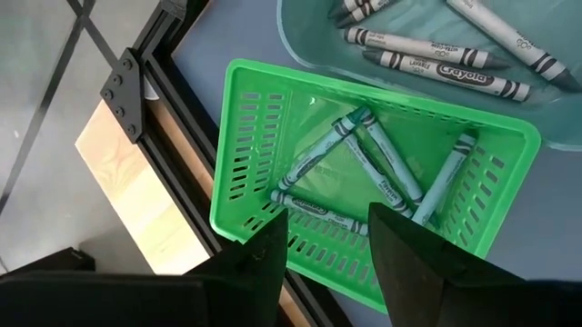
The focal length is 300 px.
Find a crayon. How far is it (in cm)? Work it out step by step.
Pixel: (506, 89)
Edges: (364, 52), (529, 95)
Span in pixels = sqrt((529 - 364)^2 + (95 - 52)^2) = 171 px
True span: about 8.9 cm
Distance from the camera = focal length * true span / span in pixels = 300 * 8.9 / 171 = 15.6 cm
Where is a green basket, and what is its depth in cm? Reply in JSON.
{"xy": [284, 104], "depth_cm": 21.1}
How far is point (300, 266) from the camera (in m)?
0.17
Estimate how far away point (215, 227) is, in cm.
19.9
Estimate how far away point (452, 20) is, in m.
0.16
